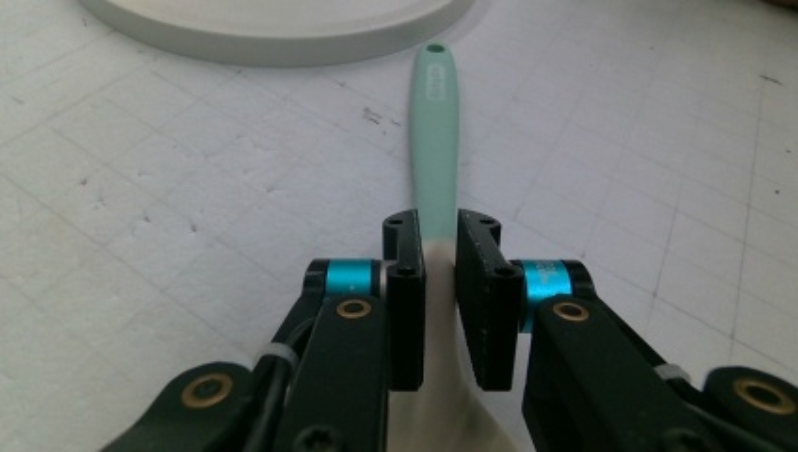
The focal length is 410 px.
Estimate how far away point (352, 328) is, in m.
0.065
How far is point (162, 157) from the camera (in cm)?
13.2
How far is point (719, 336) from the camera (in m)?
0.118
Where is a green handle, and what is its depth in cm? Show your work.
Location: (435, 96)
Edges: (411, 142), (458, 142)
Apparent span = 458 - 411 = 47 px
Physical span ≈ 1.7 cm
Distance = focal length · physical span / apparent span = 410 · 1.7 / 47 = 14.8 cm
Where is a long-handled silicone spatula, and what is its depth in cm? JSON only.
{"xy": [441, 420], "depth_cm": 8.4}
